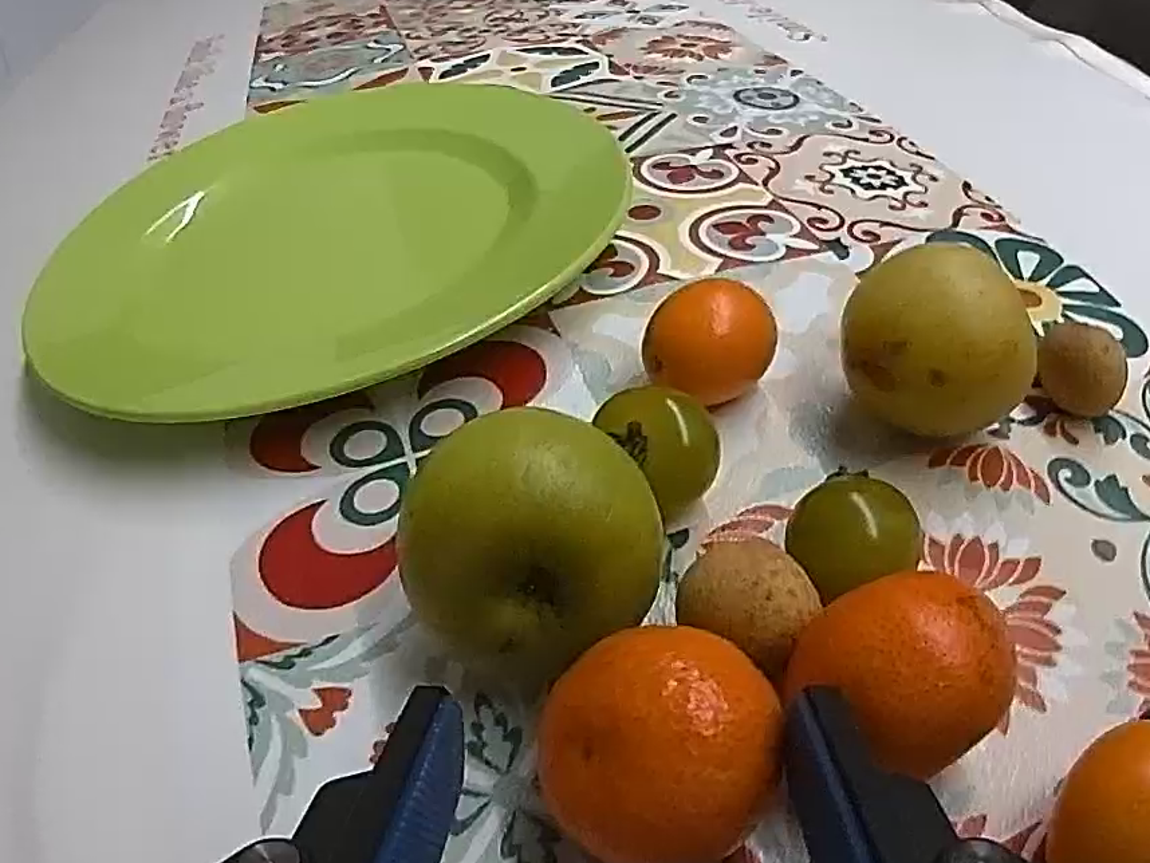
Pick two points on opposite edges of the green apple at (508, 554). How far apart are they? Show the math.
Real span ≈ 4.7 cm
Endpoints: (419, 622), (634, 460)
Apparent span = √((634 - 419)² + (622 - 460)²) = 269 px
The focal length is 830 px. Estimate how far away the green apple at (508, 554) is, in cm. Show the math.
Depth = focal length · real span / apparent span = 830 · 4.7 / 269 = 14.5 cm
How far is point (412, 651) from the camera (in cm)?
16.5
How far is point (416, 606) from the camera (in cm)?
14.0
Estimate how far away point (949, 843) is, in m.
0.083
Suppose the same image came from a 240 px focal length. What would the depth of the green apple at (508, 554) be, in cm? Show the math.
Depth = focal length · real span / apparent span = 240 · 4.7 / 269 = 4.2 cm
